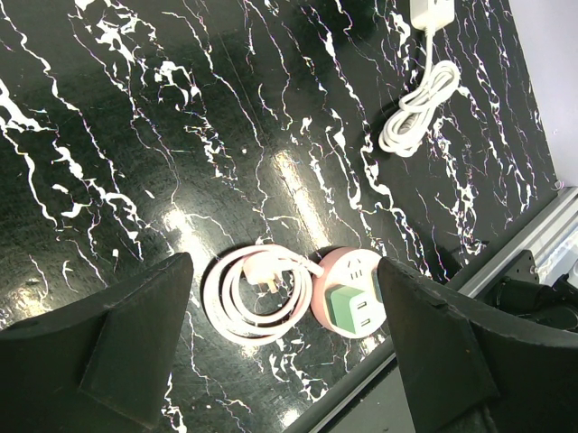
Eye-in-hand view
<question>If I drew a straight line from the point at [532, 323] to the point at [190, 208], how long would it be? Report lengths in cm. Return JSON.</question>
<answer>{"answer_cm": 29.8}</answer>
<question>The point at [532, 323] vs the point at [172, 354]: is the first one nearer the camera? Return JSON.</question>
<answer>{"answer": true}</answer>
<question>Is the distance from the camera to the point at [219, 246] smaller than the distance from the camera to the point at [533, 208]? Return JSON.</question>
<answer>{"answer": true}</answer>
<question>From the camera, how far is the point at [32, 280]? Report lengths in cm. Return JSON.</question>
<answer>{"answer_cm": 27.7}</answer>
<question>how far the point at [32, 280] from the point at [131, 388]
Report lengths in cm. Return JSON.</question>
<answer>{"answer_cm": 24.8}</answer>
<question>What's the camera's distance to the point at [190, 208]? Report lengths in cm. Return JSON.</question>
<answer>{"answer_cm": 33.5}</answer>
